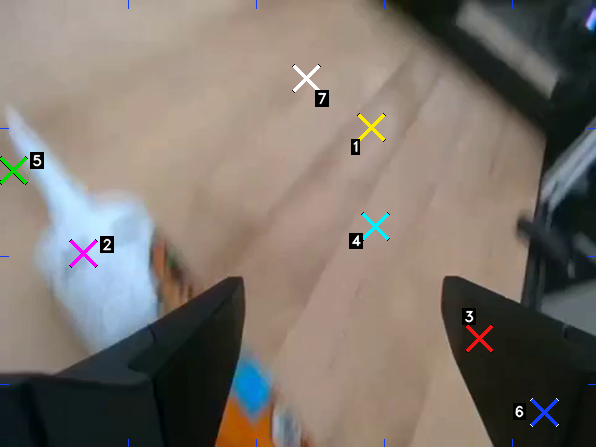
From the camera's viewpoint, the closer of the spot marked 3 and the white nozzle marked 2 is the spot marked 3.
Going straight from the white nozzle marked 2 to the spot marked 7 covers 9.7 inches.
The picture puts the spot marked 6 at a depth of 2.6 inches.
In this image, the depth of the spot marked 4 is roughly 11.5 inches.
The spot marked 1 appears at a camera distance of 13.6 inches.
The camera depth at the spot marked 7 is 13.5 inches.
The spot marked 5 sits 8.2 inches from the camera.
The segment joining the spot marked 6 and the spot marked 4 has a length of 9.0 inches.
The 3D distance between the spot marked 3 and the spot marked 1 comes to 11.2 inches.
